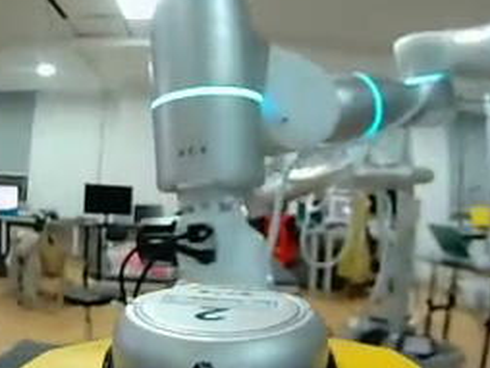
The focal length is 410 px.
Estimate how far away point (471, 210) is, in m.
4.389
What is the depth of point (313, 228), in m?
4.762
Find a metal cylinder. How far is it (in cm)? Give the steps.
Location: (207, 49)
Opposite edges: (153, 86), (263, 86)
Span in pixels = 263 - 153 = 110 px
Physical span: about 9.7 cm
Distance = focal length * physical span / span in pixels = 410 * 9.7 / 110 = 36.2 cm
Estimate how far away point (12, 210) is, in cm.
445.2
